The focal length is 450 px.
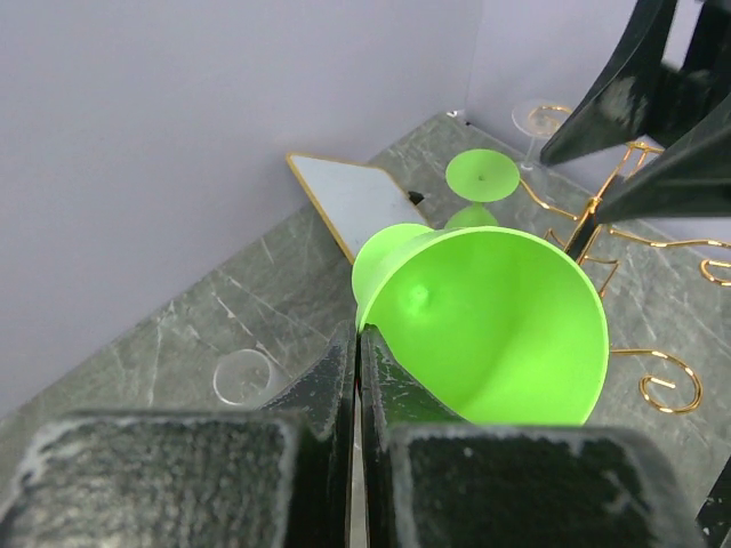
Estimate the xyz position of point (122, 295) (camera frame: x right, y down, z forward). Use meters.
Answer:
(-0.342, 0.026, 0.628)

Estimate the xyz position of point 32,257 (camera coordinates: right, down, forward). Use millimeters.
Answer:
(-380, -22, 506)

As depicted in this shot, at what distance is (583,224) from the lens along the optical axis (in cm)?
39.2

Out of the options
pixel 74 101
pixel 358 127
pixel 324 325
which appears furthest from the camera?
pixel 358 127

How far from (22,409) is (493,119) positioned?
0.943 meters

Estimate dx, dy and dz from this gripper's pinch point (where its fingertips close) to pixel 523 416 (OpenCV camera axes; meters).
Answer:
(0.057, 0.033, 0.015)

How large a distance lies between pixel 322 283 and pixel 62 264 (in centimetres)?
34.7

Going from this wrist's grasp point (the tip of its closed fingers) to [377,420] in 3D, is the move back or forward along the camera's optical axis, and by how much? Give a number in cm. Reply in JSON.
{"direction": "back", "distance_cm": 7.5}

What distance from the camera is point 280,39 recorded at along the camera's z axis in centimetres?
56.4

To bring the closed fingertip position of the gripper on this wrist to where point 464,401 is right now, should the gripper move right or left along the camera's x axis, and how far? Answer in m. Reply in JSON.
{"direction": "right", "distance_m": 0.040}

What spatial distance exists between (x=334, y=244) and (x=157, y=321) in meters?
0.301

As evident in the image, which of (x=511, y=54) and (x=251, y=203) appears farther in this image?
(x=511, y=54)

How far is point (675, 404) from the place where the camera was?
583mm

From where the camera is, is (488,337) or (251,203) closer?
(488,337)

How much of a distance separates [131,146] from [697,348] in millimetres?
790

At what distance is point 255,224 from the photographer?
73.7cm

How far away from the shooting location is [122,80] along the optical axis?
46.1 cm

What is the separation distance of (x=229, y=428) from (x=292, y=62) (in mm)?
645

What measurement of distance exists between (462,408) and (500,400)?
16 millimetres

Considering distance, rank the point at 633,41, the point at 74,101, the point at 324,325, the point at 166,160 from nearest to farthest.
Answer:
1. the point at 633,41
2. the point at 74,101
3. the point at 166,160
4. the point at 324,325

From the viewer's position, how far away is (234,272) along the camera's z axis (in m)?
0.725

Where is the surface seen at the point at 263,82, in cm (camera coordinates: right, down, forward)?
(-13.3, -25.6, 58.5)

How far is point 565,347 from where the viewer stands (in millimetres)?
159

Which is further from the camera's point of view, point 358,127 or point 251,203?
point 358,127

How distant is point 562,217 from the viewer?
767 mm

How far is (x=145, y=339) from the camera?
66.3 cm

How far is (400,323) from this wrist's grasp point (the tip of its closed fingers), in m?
0.054
